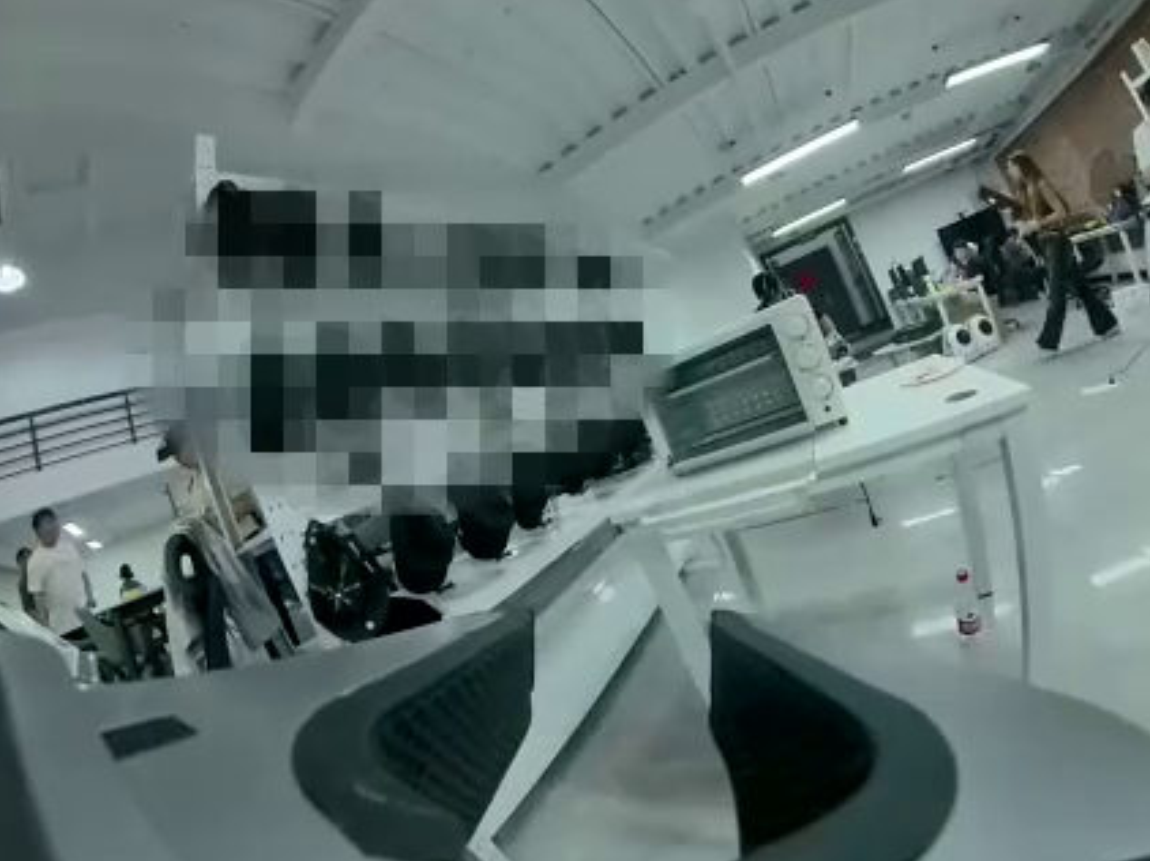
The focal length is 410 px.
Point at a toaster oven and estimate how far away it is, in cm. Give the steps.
Pixel: (758, 388)
Edge pixels: (651, 419), (829, 355)
Size in the image = √((829 - 651)² + (419 - 355)²) = 189 px
Physical size ≈ 40.9 cm
Distance from the camera = focal length · physical size / size in the image = 410 · 40.9 / 189 = 88.7 cm
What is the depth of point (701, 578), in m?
1.959
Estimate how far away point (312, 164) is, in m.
1.778
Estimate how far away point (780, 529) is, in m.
2.106
